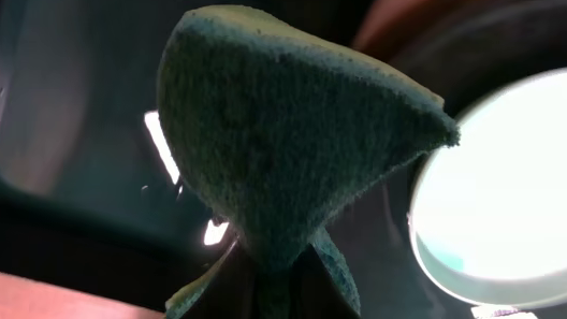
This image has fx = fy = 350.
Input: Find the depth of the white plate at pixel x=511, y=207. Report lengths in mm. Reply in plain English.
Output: The white plate at pixel x=511, y=207 appears at a camera distance of 261 millimeters.
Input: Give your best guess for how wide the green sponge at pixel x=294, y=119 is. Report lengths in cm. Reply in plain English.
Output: Measured across, the green sponge at pixel x=294, y=119 comes to 4.6 centimeters.
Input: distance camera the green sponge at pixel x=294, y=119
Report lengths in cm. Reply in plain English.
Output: From the viewpoint of this photo, the green sponge at pixel x=294, y=119 is 6.5 centimeters away.
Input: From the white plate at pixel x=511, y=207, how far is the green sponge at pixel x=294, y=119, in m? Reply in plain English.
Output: Going straight from the white plate at pixel x=511, y=207 to the green sponge at pixel x=294, y=119 covers 0.272 meters.
